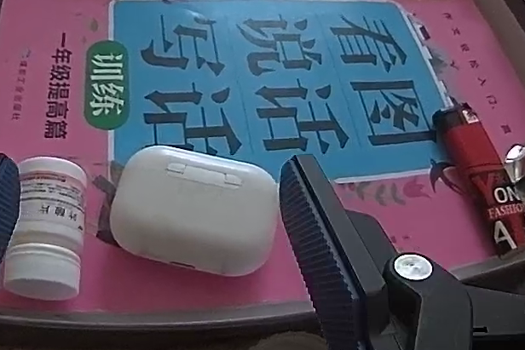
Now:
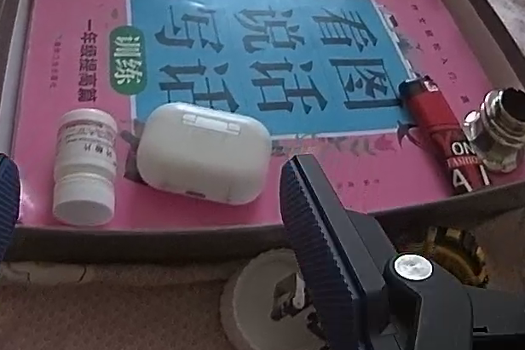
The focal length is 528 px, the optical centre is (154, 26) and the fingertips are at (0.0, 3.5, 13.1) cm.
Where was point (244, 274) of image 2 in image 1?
out of view
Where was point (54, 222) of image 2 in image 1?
[7, 297]
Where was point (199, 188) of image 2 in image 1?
[186, 259]
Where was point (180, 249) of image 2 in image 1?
[161, 336]
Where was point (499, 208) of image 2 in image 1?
out of view
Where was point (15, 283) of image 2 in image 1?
out of view
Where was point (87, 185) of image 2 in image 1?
[44, 259]
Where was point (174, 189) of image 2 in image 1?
[156, 257]
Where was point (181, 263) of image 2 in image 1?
[162, 347]
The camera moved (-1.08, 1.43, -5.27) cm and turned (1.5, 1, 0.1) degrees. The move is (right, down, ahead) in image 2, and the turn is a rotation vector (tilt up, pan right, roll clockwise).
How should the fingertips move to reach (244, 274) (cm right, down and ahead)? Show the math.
Match in image 1: out of view, so can't triangulate
Depth by eye ≈ 19.3 cm
Right of the camera ≈ 3.6 cm
Down from the camera ≈ 10.0 cm
Offset = (right, down, depth) - fingertips = (3.6, 10.0, 19.3) - (0.0, 3.5, 13.1) = (3.6, 6.5, 6.2) cm
Would closing now pinch that exact spot? no
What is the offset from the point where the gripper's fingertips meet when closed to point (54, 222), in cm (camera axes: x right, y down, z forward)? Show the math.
Match in image 1: (7, 297)
Lens distortion: too large to triangulate
Depth by eye ≈ 20.9 cm
Right of the camera ≈ -4.2 cm
Down from the camera ≈ 8.3 cm
Offset = (right, down, depth) - fingertips = (-4.2, 8.3, 20.9) - (0.0, 3.5, 13.1) = (-4.2, 4.8, 7.8) cm
Would closing now pinch that exact spot? no
